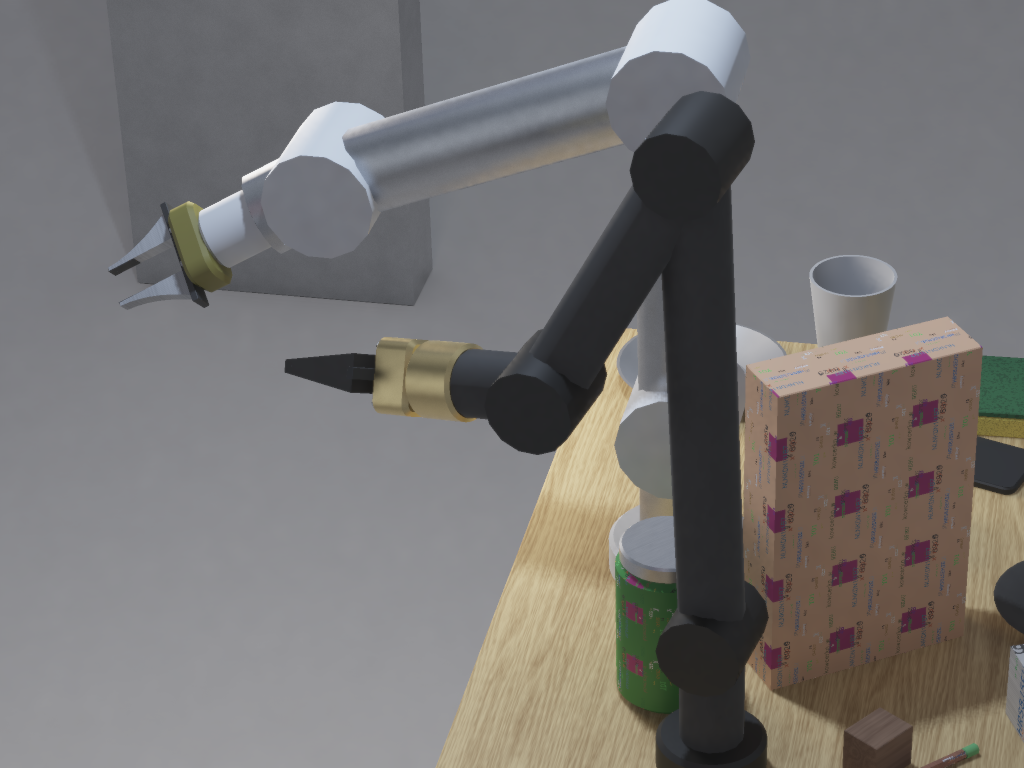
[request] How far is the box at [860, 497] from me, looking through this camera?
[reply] 2.3 meters
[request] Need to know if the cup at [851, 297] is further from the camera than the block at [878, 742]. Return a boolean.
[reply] true
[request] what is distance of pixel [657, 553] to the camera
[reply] 2.2 meters
